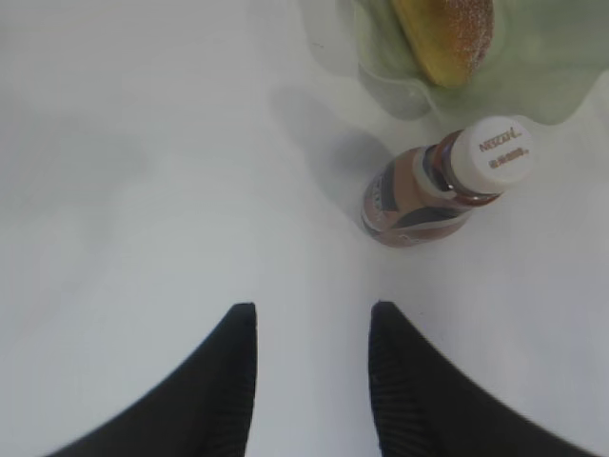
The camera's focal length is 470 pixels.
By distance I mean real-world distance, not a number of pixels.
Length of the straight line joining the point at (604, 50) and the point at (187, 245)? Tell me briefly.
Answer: Looks like 342 mm.
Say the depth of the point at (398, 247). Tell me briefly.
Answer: The depth is 351 mm.
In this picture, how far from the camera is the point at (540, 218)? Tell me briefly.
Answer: Approximately 376 mm.
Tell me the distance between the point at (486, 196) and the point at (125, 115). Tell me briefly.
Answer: Straight line: 268 mm.
